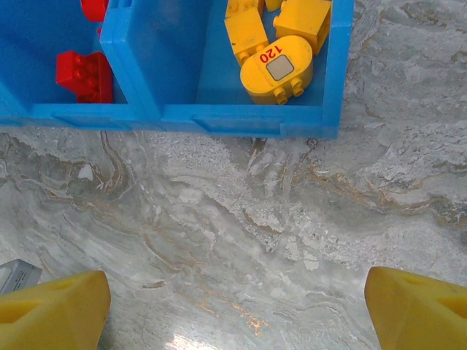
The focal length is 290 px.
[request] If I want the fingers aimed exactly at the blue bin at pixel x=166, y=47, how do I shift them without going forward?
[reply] To face the blue bin head-on, the hand should translate 5.6 centimeters left and 6.8 centimeters up.
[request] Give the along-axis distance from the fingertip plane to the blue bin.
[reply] For the fingertips to be even with the blue bin, the arm must advance 18.5 centimeters.
